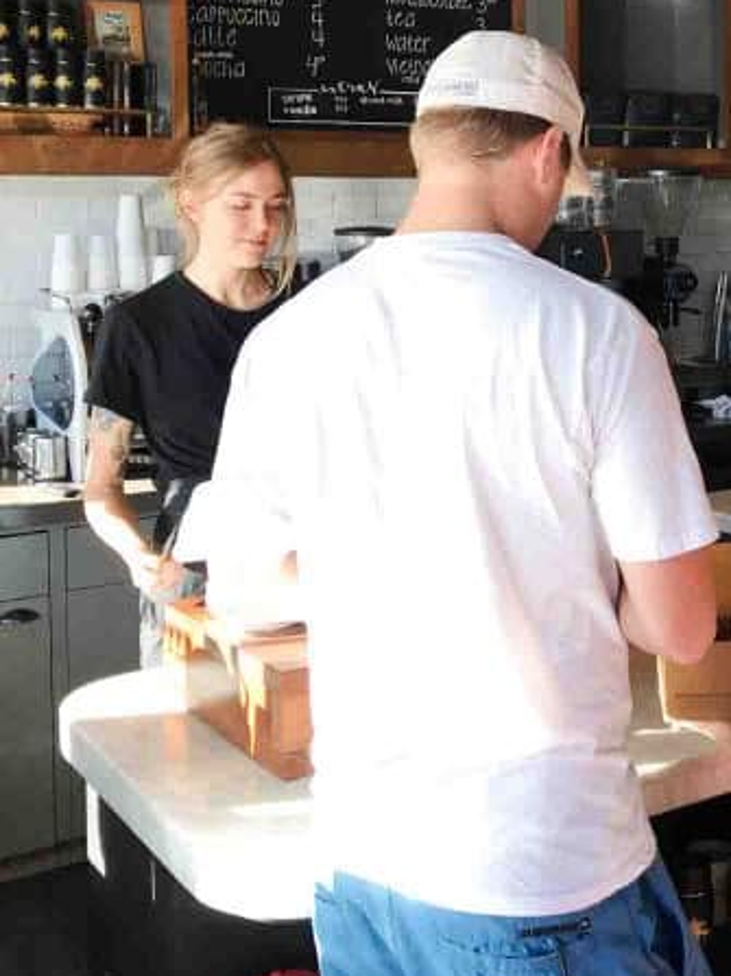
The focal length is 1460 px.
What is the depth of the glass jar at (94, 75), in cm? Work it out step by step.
Edges: (94, 50), (93, 110)
Real span: about 15.8 cm
Span in the image = sqrt((94 - 93)^2 + (110 - 50)^2) = 60 px
Distance = focal length * real span / span in the image = 1460 * 15.8 / 60 = 384.5 cm
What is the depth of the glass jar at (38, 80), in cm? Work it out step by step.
Edges: (40, 43), (40, 108)
Real span: about 16.9 cm
Span in the image = 108 - 43 = 65 px
Distance = focal length * real span / span in the image = 1460 * 16.9 / 65 = 379.6 cm
